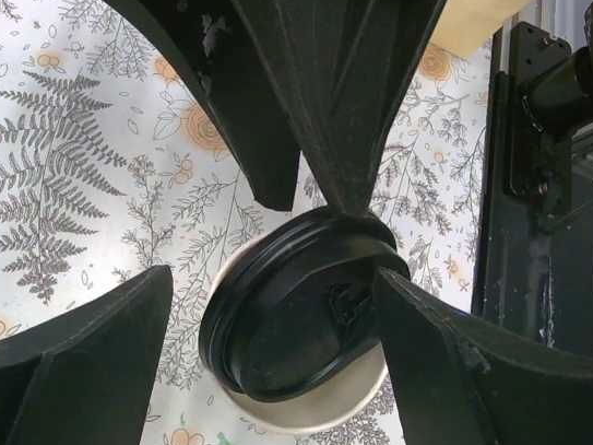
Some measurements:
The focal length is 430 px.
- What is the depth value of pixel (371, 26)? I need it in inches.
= 5.1
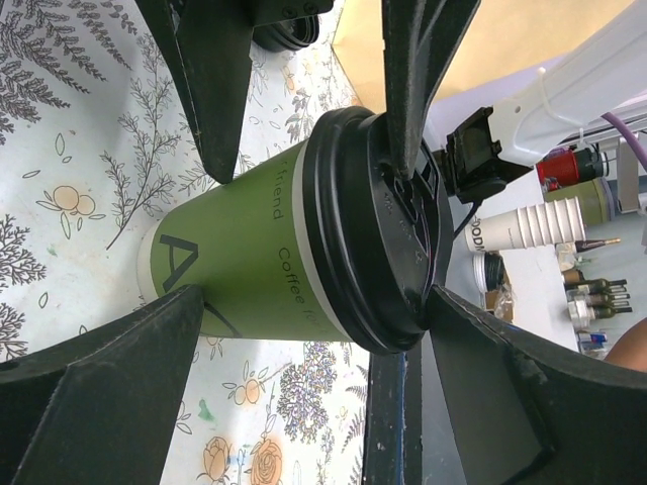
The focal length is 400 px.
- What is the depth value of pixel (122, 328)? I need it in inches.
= 3.8
